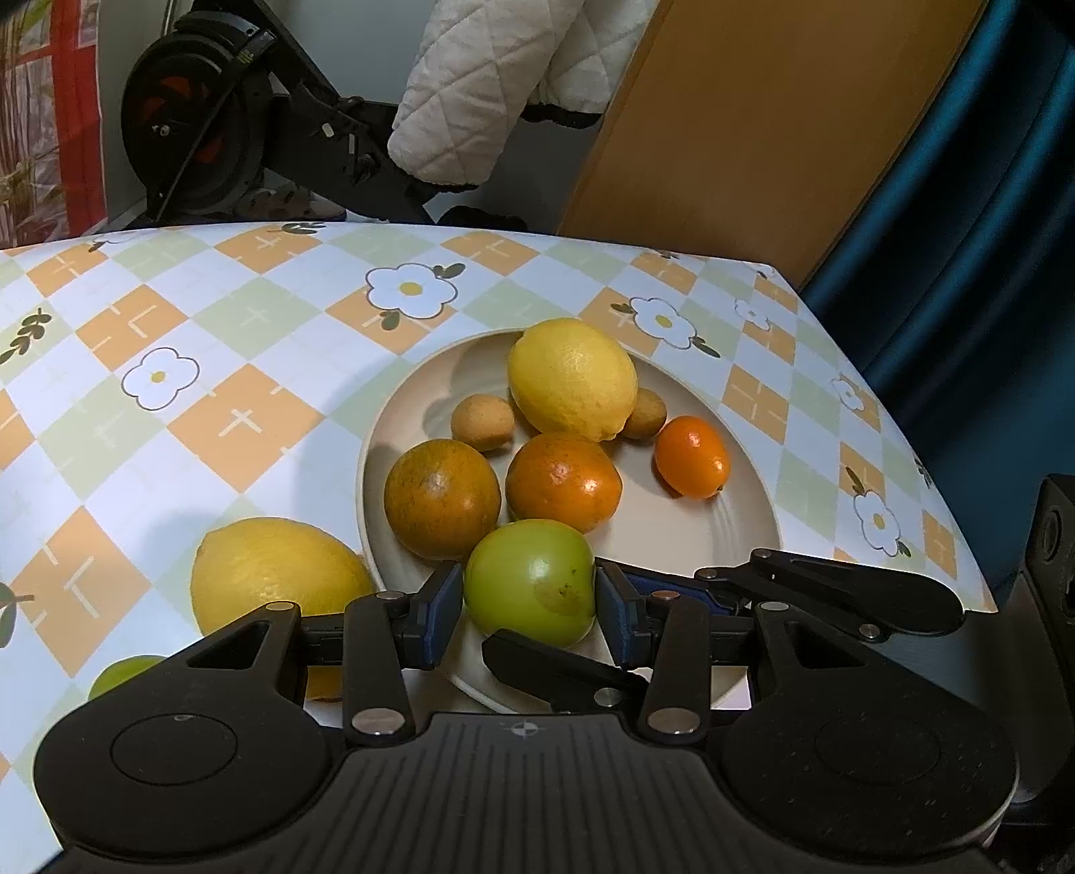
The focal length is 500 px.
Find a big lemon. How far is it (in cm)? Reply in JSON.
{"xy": [572, 380], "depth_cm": 20.7}
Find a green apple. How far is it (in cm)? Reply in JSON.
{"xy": [528, 581], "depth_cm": 14.3}
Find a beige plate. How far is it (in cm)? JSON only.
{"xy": [655, 529], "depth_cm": 23.3}
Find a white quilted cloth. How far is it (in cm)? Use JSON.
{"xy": [487, 56], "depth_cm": 47.7}
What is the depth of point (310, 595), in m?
0.125
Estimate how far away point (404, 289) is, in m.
0.285
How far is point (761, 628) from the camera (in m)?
0.085
